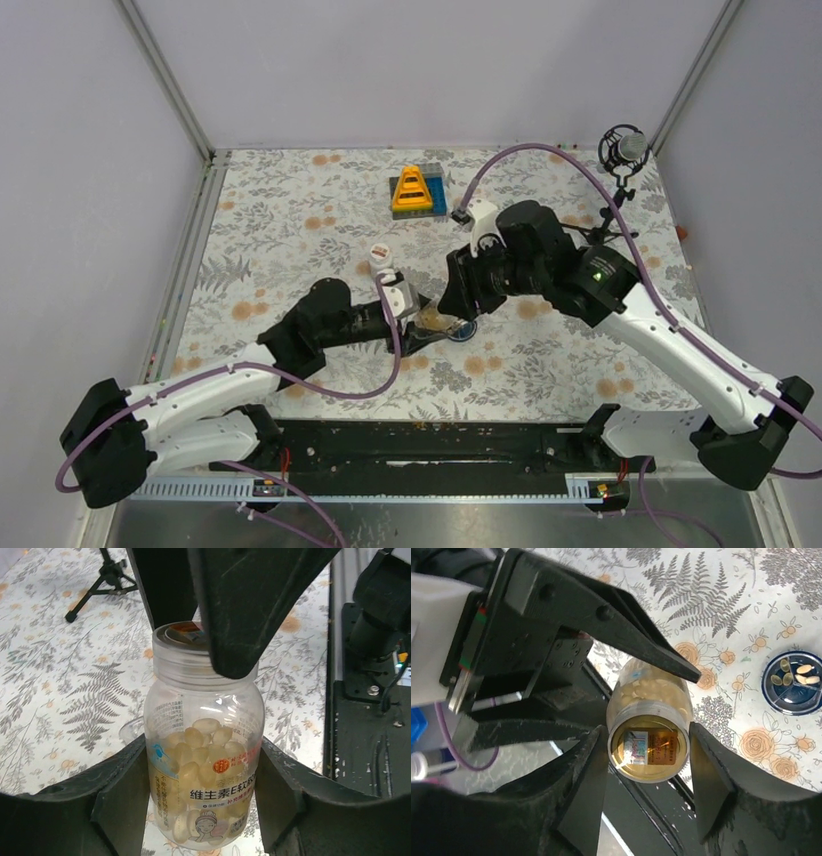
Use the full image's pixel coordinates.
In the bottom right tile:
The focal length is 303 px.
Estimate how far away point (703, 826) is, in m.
0.106
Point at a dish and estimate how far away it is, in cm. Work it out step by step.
Pixel: (770, 687)
Edges: (785, 714), (806, 652)
Apparent size = √((806 − 785)² + (714 − 652)²) = 65 px
Real size ≈ 7.5 cm
Distance = focal length × real size / apparent size = 303 × 7.5 / 65 = 35.0 cm
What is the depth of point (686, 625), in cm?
40.9
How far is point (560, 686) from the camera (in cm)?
21.4
